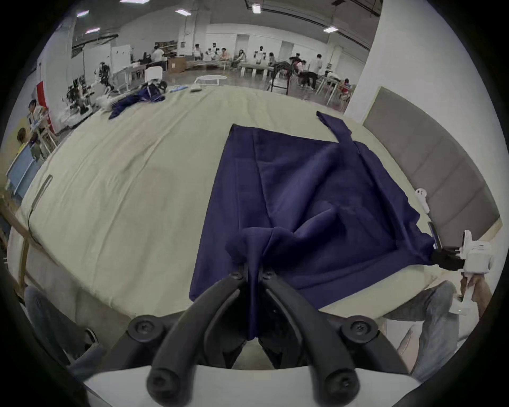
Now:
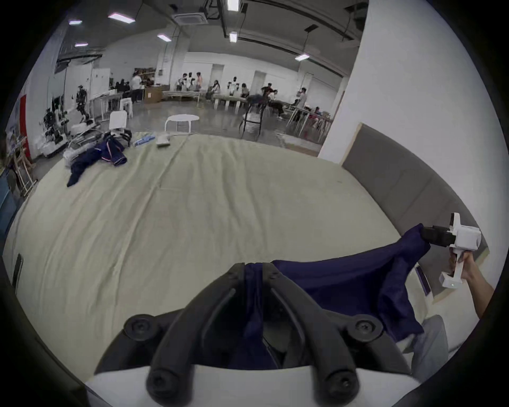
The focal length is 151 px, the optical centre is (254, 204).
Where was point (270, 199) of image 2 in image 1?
[287, 121]
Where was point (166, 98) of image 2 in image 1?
[191, 67]
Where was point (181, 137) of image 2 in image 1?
[211, 87]
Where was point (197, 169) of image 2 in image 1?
[225, 102]
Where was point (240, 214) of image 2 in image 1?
[260, 124]
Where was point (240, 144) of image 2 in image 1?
[264, 93]
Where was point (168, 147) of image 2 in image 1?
[200, 92]
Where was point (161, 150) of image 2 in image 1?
[194, 93]
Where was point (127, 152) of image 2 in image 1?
[164, 94]
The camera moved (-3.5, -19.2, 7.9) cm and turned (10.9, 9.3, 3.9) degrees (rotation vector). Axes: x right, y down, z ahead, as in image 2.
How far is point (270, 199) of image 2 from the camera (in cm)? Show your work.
Match in image 1: (287, 121)
Lens distortion: too large to triangulate
Depth by eye: about 47.5 cm
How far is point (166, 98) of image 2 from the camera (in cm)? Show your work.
Match in image 1: (191, 67)
Lens distortion: too large to triangulate
Depth by eye: about 532.2 cm
